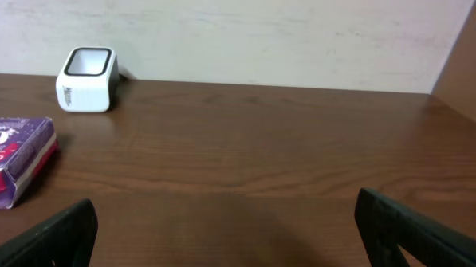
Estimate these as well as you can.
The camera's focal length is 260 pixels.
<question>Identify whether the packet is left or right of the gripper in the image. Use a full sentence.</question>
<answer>Relative to the end effector, the packet falls on the left.</answer>
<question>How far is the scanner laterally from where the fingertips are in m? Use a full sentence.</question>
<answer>The sideways correction needed to align the end effector with the scanner is 0.227 meters to the left.</answer>
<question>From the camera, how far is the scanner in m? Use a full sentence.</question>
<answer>The scanner sits 0.444 meters from the camera.</answer>
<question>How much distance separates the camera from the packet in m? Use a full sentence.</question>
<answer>The distance between the lens and the packet is 0.269 meters.</answer>
